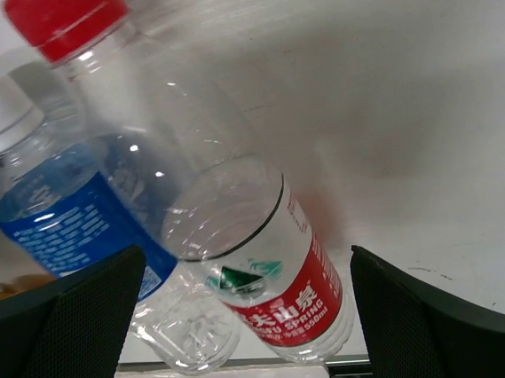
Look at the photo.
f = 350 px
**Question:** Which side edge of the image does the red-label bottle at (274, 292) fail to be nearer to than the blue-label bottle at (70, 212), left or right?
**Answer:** left

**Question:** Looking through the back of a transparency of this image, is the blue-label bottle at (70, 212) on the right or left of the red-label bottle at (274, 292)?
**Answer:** right

